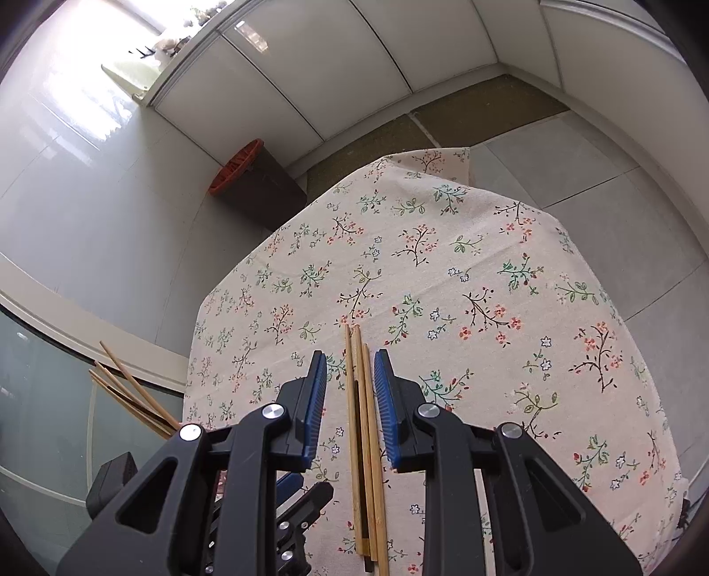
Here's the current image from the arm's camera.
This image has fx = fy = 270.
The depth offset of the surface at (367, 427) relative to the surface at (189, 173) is -23 in.
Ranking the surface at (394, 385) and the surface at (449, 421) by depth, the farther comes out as the surface at (394, 385).
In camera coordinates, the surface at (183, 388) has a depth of 18 in.
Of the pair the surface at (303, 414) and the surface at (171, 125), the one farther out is the surface at (171, 125).
